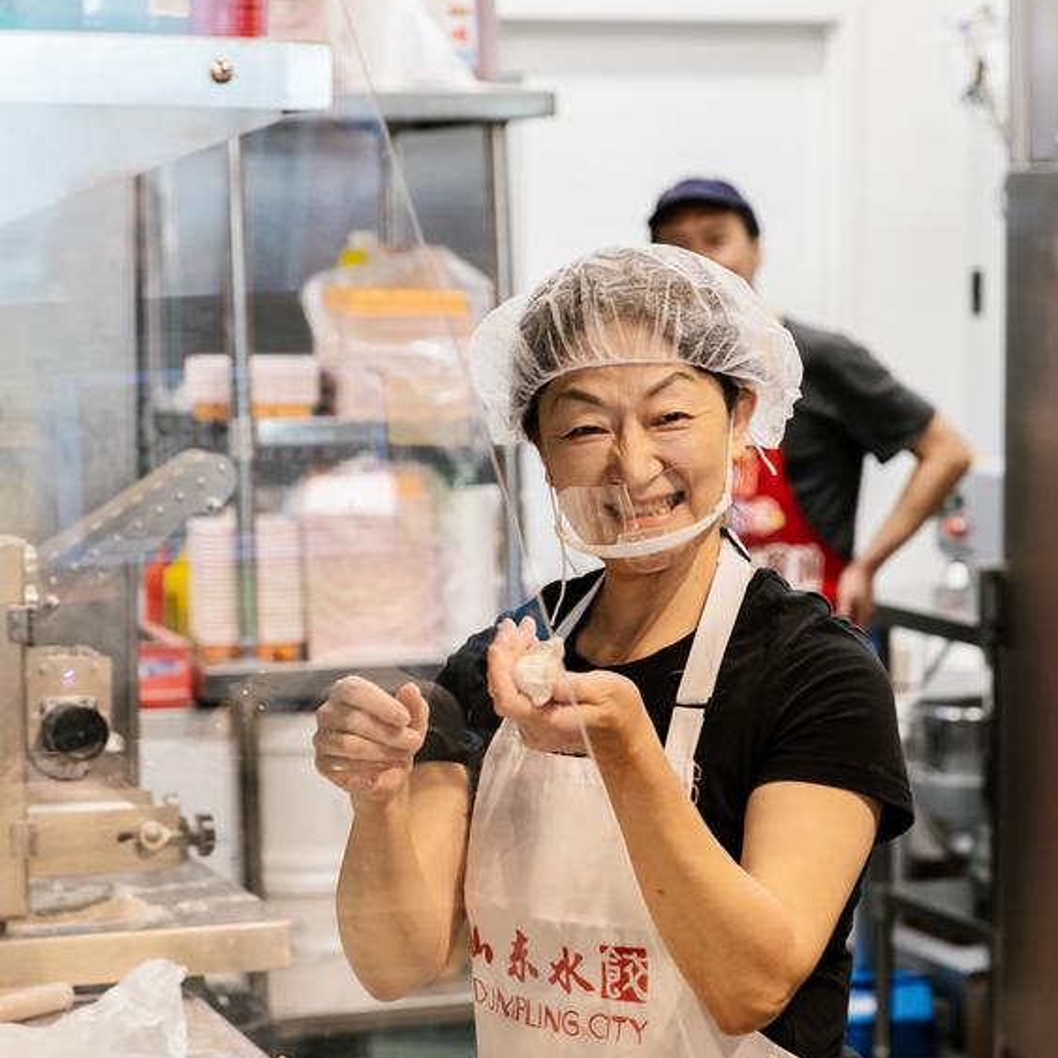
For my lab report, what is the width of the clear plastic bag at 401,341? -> The clear plastic bag at 401,341: about 0.23m.
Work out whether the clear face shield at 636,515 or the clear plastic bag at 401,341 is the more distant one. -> The clear plastic bag lies farther out.
